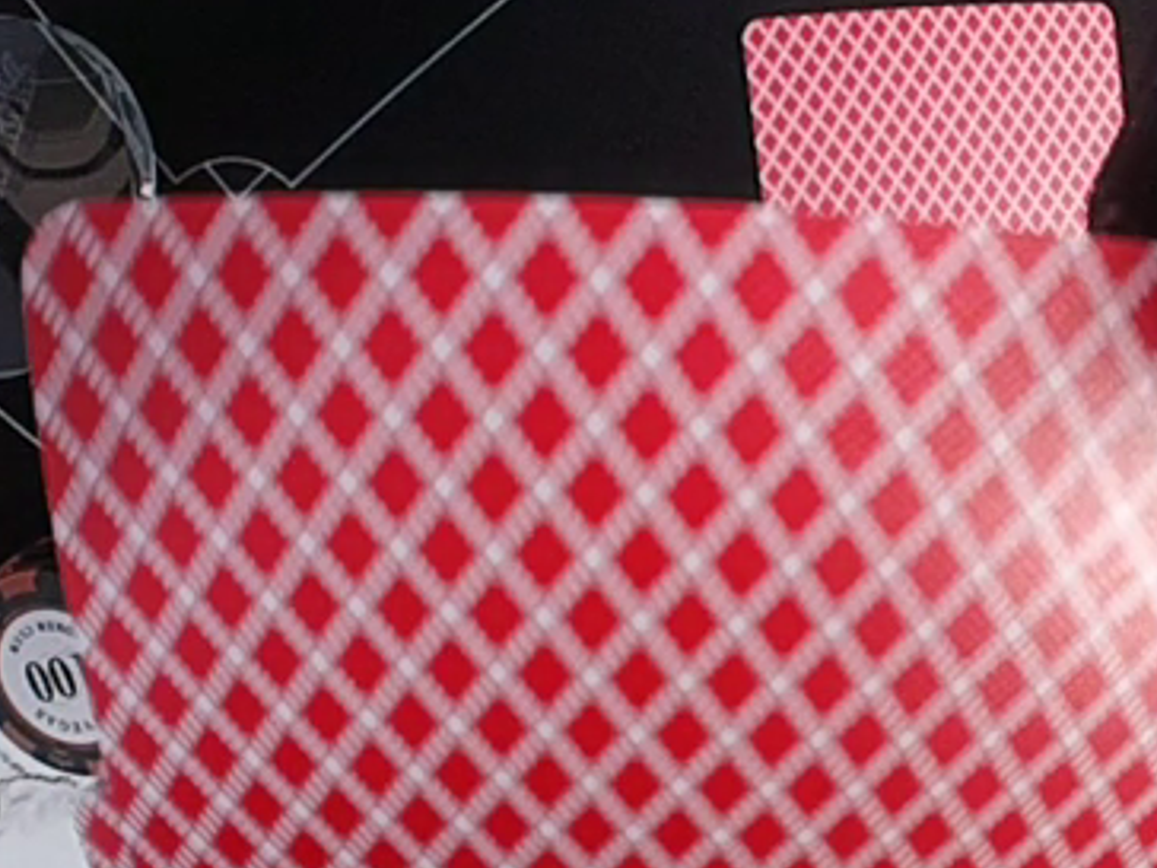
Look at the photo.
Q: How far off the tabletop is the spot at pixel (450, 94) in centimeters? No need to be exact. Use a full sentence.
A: Measured up from the tabletop, the spot at pixel (450, 94) is at 0 cm.
